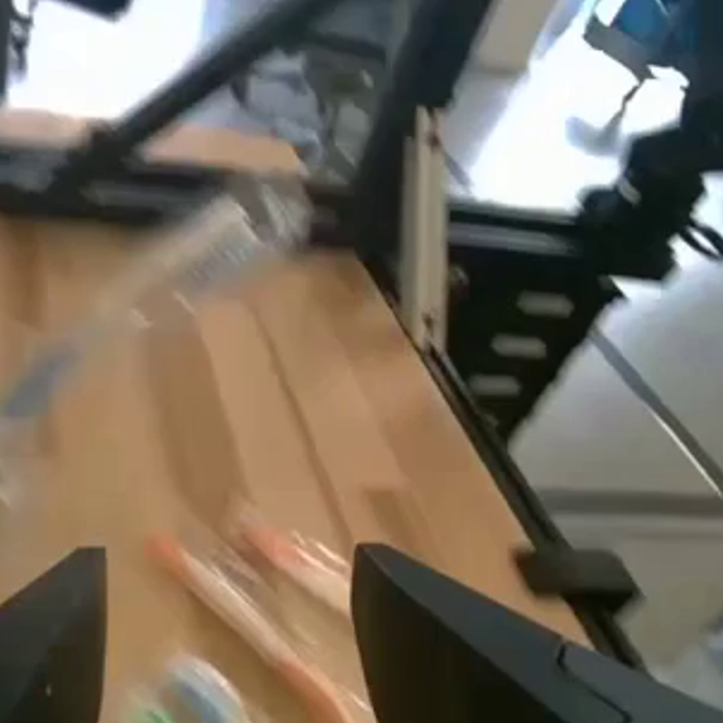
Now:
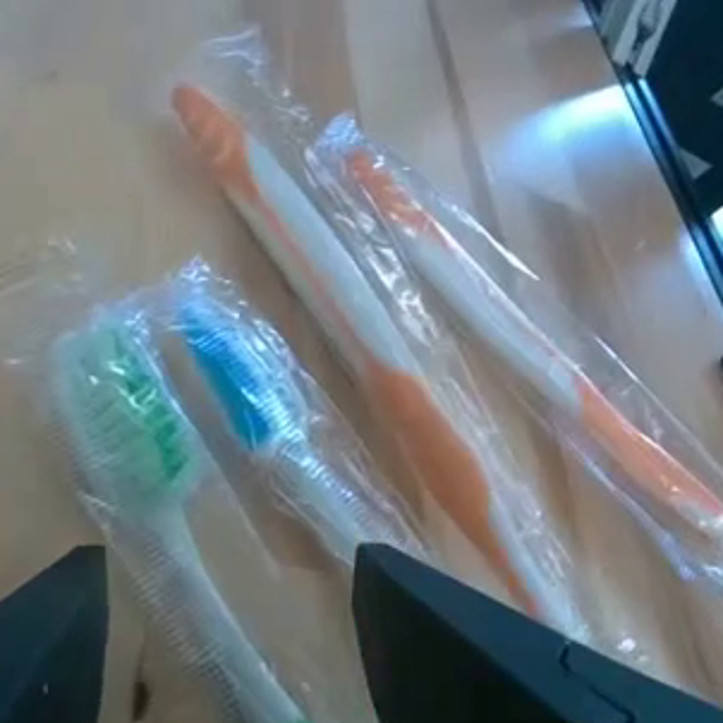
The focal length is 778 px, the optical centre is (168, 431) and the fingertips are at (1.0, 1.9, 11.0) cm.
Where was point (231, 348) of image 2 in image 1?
[197, 682]
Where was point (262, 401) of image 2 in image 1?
[218, 703]
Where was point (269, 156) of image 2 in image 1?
[197, 561]
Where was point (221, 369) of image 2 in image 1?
[194, 699]
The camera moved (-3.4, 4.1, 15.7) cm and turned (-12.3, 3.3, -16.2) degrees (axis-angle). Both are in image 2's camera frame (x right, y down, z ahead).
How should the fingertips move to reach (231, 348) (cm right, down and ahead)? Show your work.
In image 1: (197, 682)
Lens distortion: small
Without the rotation = (197, 682) rotated by (12.3, -3.3, 16.2) degrees = (107, 501)
Shift in y = 501 - 348 = 153 px
Pixels from centre = 501 - 431 = 70 px
Depth = (focal length * move down - pixels from centre * move ahead) / shift = (778 * 4.1 - 70 * 15.7) / 153 = (3189.8 - 1099) / 153 = 2090.8 / 153 = 13.7 cm
Right of the camera = (x - centre x) * depth / focal length = (231 - 168) * 13.7 / 778 = 1.1 cm
Down from the camera = (y - centre y) * depth / focal length = (348 - 431) * 13.7 / 778 = -1.5 cm
From the fingertips = (right, down, depth) - fingertips = (1.1, -1.5, 13.7) - (1.0, 1.9, 11.0) = (0.1, -3.4, 2.7) cm
Is that point where the fingertips would close? no
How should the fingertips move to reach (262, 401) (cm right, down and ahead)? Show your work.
In image 1: (218, 703)
Lens distortion: small
Without the rotation = (218, 703) rotated by (12.3, -3.3, 16.2) degrees = (121, 525)
Shift in x = 121 - 262 = -141 px
Pixels from centre = 121 - 168 = -47 px
Depth = (focal length * move right - pixels from centre * move ahead) / shift = (778 * (-3.4) - (-47) * 15.7) / (-141) = (-2645.2 - (-737.9)) / (-141) = -1907.3 / (-141) = 13.5 cm
Right of the camera = (x - centre x) * depth / focal length = (262 - 168) * 13.5 / 778 = 1.6 cm
Down from the camera = (y - centre y) * depth / focal length = (401 - 431) * 13.5 / 778 = -0.5 cm
From the fingertips = (right, down, depth) - fingertips = (1.6, -0.5, 13.5) - (1.0, 1.9, 11.0) = (0.6, -2.4, 2.5) cm
Is that point where the fingertips would close? no
